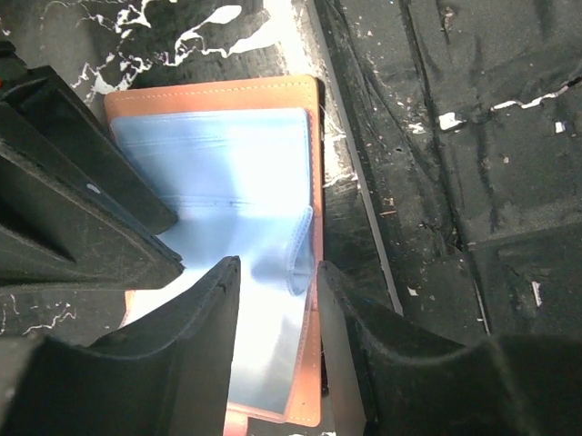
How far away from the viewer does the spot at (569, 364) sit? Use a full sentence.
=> The camera's distance to the spot at (569, 364) comes out to 1.3 inches.
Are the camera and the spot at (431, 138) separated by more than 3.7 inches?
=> Yes
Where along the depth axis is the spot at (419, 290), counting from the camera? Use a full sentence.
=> In camera coordinates, the spot at (419, 290) has a depth of 6.9 inches.
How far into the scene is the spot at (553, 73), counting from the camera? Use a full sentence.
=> Measured from the camera, the spot at (553, 73) is 5.5 inches away.
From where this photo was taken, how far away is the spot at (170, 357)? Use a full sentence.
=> The distance from the camera to the spot at (170, 357) is 2.4 inches.
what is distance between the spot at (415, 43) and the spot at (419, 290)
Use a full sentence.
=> The spot at (415, 43) and the spot at (419, 290) sit about 4.0 inches from each other.
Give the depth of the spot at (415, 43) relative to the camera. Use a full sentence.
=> In this image, the depth of the spot at (415, 43) is roughly 6.0 inches.
